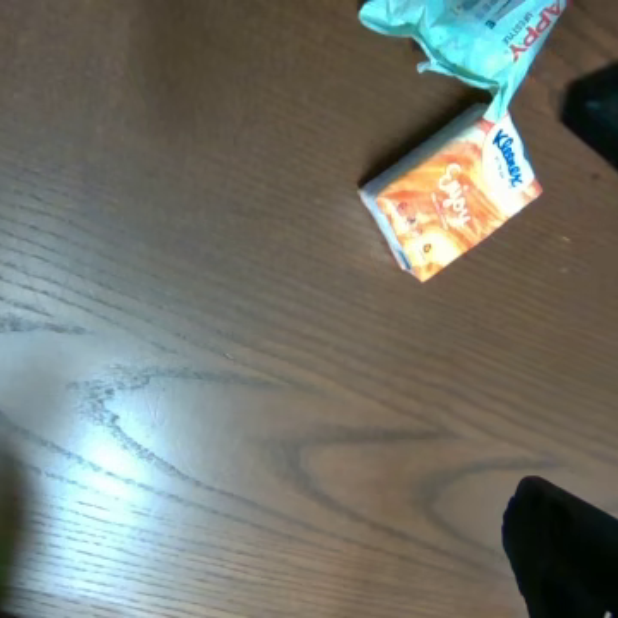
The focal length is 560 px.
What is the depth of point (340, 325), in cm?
30.1
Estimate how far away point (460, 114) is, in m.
0.275
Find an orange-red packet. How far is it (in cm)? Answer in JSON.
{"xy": [448, 194], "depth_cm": 25.8}
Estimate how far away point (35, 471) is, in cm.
29.9
